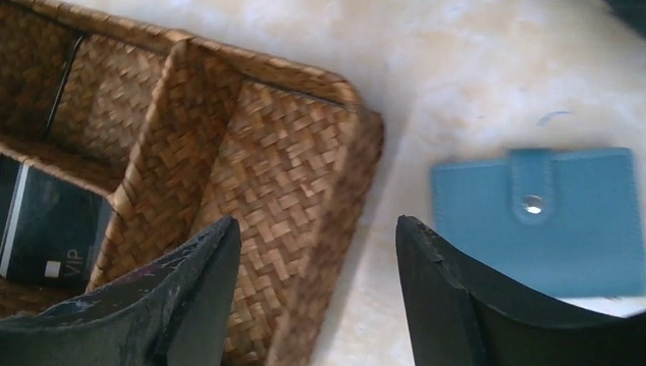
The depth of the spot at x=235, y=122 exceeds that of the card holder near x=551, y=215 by 76 millimeters.
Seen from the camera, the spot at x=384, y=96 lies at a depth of 280 millimeters.
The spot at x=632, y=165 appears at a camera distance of 220 millimeters.
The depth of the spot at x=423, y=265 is 111 millimeters.
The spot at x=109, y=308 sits 76 millimeters from the camera.
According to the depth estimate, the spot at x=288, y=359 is 231 millimeters from the camera.
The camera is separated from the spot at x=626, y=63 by 242 millimeters.
